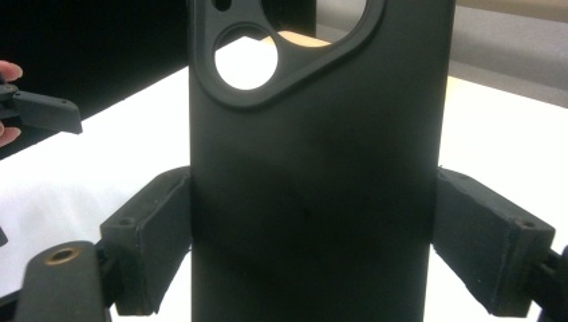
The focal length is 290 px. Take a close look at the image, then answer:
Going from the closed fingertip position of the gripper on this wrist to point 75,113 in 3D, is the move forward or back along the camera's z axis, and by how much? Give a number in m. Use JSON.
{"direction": "forward", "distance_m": 0.100}

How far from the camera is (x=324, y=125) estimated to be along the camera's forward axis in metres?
0.075

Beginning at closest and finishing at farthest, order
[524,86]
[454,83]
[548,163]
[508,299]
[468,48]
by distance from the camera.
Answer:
[508,299] → [548,163] → [454,83] → [524,86] → [468,48]

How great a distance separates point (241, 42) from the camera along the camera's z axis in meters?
0.528

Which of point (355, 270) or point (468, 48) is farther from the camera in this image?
point (468, 48)

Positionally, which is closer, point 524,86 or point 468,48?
point 524,86

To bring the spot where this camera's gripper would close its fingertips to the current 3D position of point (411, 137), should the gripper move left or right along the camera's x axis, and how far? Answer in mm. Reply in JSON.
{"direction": "right", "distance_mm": 25}

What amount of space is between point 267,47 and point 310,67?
46.5 cm

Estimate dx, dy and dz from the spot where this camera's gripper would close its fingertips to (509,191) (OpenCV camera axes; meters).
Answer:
(0.195, 0.021, 0.148)

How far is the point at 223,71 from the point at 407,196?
1.413 feet

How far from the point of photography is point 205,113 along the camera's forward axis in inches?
3.14

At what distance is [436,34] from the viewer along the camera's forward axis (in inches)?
2.89

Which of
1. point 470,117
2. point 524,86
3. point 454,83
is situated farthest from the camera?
point 524,86

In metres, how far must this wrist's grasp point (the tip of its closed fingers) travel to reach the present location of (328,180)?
0.035

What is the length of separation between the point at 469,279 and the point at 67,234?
0.330m

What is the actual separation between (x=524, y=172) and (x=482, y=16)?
2.187m

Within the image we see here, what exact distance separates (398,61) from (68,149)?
42.0cm

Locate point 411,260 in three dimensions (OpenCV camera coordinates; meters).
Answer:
(0.036, 0.028, 0.082)

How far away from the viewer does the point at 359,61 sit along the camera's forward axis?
7.3 cm

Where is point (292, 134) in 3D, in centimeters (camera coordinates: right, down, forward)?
(0.2, -0.7, 7.6)

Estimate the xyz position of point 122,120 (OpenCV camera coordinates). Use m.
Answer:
(-0.221, -0.056, 0.398)

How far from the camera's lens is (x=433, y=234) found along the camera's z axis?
0.085m

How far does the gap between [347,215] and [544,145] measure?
328mm

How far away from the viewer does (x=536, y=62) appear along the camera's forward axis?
1552 mm

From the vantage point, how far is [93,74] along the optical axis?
0.716 meters

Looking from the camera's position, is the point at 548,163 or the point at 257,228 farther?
the point at 548,163

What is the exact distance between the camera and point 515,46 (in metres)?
1.675
